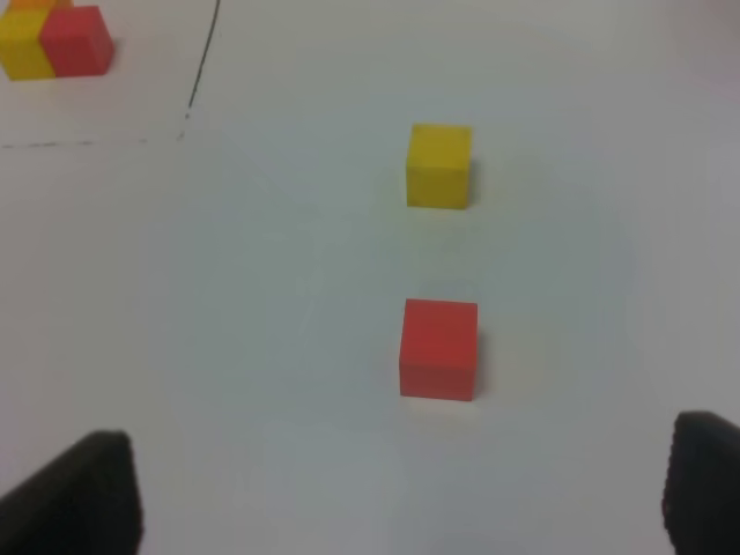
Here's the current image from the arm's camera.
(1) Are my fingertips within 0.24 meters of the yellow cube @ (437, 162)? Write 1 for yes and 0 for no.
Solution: 0
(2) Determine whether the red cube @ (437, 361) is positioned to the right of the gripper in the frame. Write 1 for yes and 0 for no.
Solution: 1
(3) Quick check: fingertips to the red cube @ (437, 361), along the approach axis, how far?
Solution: 22.3 centimeters
